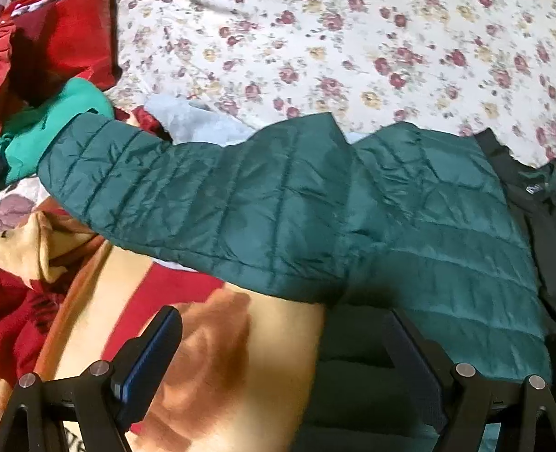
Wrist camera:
More than 10 cm between the camera and pixel <48, 347>?
Yes
Which is more close to camera, pixel <103, 207> or pixel <499, 235>?
pixel <499, 235>
how about pixel <146, 127>, is it farther than 60 cm from the camera
No
Depth of pixel <357, 255> from the viewer in centimetres? Number only.
20.7
I want to know how far pixel <257, 229> is from the camera. [centimetres] Number only.
19.8
camera to pixel <438, 160> distance pls
[centimetres] Number only.
26.2
